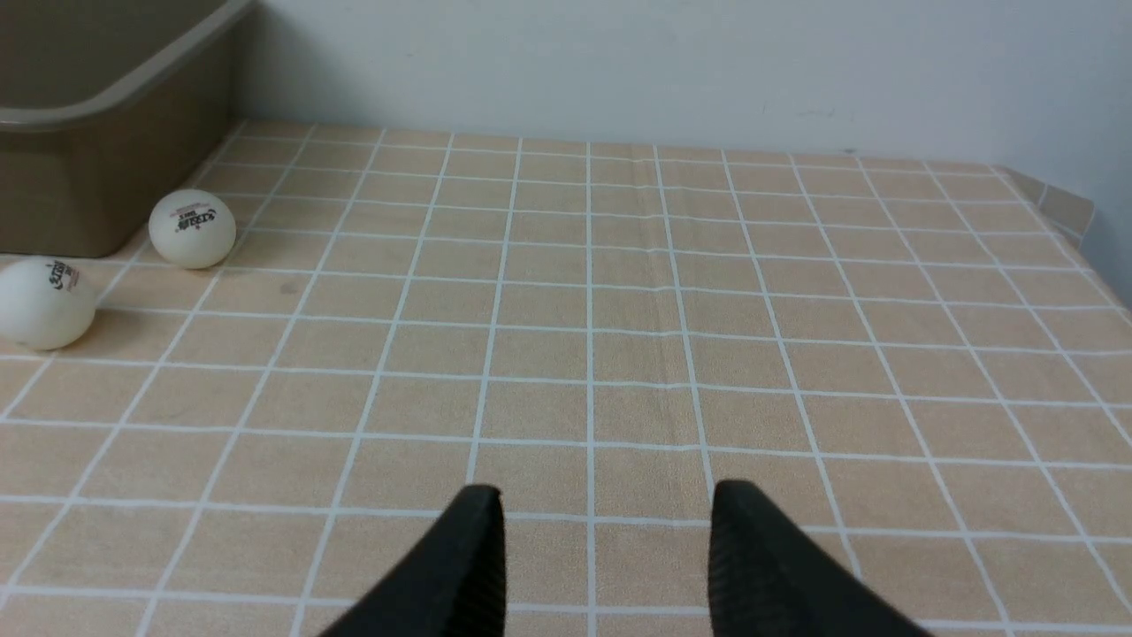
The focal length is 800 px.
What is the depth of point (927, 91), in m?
0.55
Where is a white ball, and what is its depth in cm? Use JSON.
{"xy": [190, 219], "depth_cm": 39.4}
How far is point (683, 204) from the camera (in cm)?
50.7
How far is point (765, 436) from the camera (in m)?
0.34
